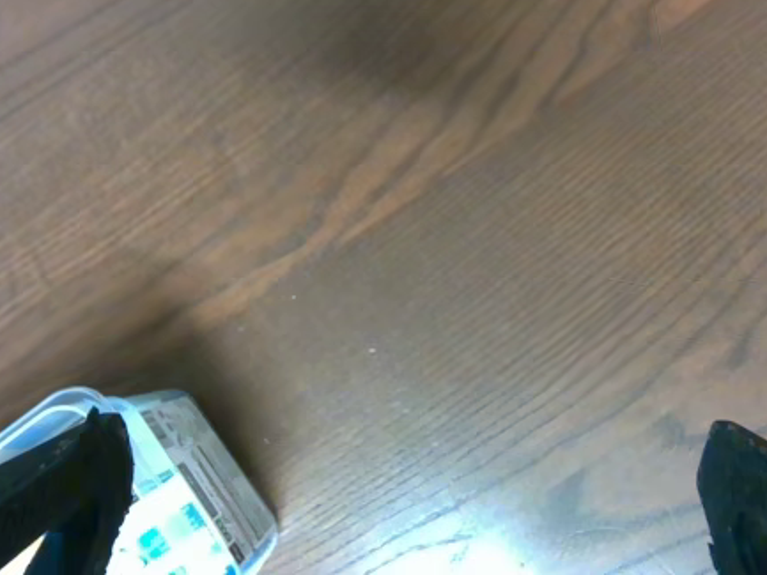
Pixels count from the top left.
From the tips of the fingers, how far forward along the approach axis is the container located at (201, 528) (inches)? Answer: 4.8 in
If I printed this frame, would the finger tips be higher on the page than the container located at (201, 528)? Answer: yes
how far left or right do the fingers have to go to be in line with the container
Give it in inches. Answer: 4.1 in left
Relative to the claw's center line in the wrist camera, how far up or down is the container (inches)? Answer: 6.4 in down
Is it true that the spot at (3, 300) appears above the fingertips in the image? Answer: yes
